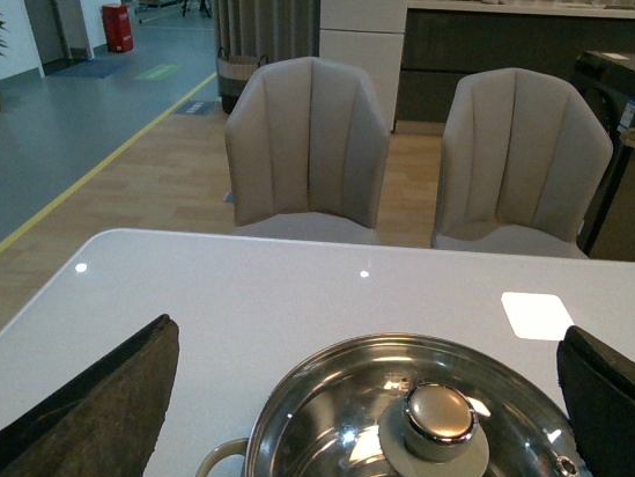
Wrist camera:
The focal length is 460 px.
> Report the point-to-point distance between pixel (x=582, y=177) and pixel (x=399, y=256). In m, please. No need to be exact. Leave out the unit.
0.8
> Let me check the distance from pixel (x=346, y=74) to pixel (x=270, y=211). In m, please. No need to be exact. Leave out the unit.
0.5
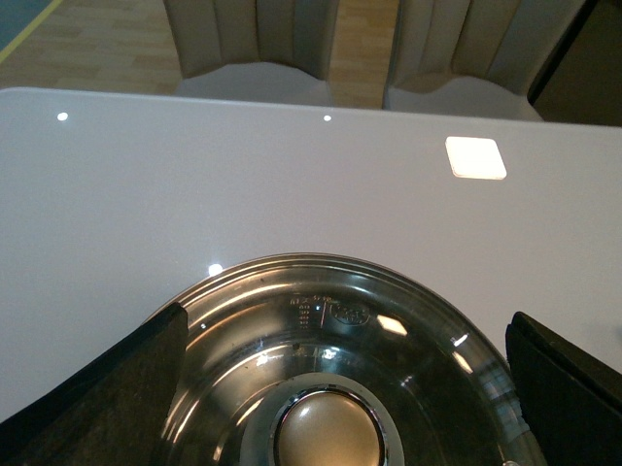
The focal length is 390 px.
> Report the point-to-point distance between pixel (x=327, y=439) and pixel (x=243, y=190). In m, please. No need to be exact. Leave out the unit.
0.4
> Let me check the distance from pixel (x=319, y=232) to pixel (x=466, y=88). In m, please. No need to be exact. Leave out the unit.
1.0
